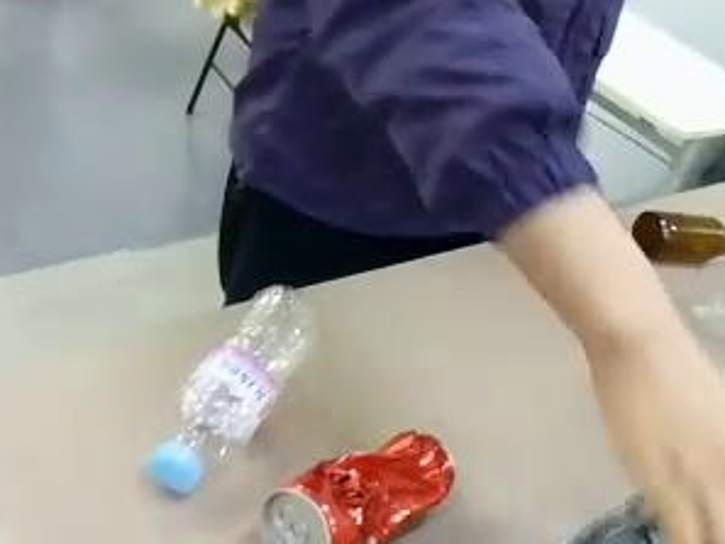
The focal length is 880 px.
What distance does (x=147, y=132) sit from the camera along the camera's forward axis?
2788mm

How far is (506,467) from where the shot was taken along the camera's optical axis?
62.6 cm

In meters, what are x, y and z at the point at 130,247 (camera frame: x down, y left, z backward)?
(-0.072, 0.608, -2.266)

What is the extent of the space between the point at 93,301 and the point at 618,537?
5.571ft

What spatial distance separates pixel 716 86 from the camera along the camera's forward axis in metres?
1.776

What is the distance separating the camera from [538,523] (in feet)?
1.929

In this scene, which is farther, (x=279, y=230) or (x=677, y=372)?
(x=279, y=230)

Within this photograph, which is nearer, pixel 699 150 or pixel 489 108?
pixel 489 108

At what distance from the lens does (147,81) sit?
3.115 m

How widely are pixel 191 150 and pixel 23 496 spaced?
7.817ft

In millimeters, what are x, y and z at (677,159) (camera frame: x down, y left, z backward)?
(-235, -633, -1696)

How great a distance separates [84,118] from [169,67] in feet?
1.960

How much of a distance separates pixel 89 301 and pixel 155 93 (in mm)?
1246

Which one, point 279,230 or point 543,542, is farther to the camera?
point 279,230

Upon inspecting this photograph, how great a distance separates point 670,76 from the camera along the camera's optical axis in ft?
5.609

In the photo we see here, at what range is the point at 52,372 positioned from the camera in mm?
573

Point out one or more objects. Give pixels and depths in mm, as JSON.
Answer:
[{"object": "red can", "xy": [355, 501], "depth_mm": 496}]

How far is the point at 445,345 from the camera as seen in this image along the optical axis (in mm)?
724
